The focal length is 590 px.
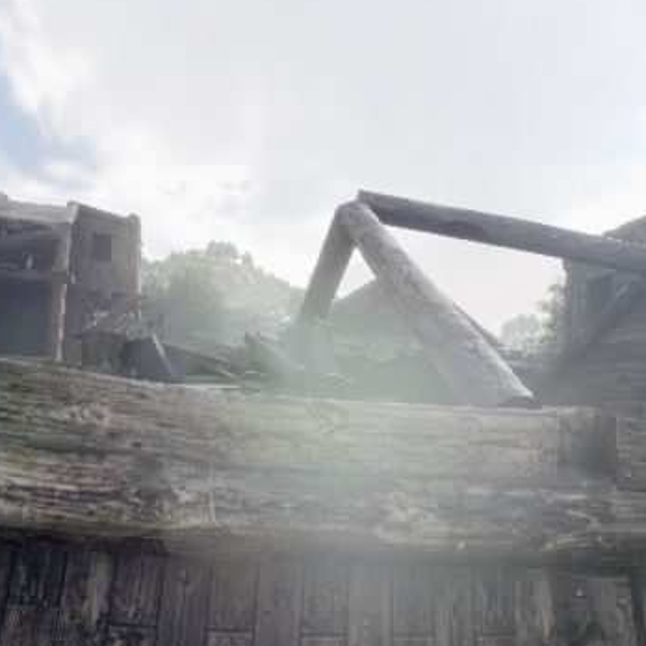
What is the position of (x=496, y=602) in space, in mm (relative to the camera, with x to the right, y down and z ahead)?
(917, 1504, 3313)

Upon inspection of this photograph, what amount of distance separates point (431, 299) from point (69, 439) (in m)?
3.51

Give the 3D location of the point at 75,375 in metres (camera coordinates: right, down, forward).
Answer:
(-1.27, 0.27, 2.94)

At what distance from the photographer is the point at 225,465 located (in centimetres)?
303

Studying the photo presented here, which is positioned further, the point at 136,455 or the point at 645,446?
the point at 645,446

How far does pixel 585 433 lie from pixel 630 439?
9.6 inches

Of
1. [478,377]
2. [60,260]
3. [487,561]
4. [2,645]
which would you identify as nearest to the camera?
[2,645]

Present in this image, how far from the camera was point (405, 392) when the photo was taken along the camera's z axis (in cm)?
1201

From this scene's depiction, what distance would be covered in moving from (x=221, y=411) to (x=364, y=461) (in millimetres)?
812

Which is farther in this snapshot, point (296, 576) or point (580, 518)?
point (580, 518)

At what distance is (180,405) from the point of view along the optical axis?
9.99ft

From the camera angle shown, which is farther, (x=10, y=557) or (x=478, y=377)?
(x=478, y=377)

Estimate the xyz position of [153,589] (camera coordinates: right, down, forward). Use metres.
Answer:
(-0.84, 1.30, 2.86)

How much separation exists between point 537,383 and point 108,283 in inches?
599

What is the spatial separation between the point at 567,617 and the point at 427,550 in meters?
0.90

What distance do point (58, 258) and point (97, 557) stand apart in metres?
17.3

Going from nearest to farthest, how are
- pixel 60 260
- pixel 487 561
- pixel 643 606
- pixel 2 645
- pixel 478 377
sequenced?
pixel 2 645 → pixel 487 561 → pixel 643 606 → pixel 478 377 → pixel 60 260

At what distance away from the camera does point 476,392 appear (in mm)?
4249

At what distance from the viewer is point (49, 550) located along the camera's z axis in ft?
9.08

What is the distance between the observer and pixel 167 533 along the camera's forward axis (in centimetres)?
284

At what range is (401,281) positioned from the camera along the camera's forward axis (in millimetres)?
5983

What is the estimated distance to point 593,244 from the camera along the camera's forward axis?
9182mm

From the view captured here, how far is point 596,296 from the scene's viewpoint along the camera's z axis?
47.5 feet
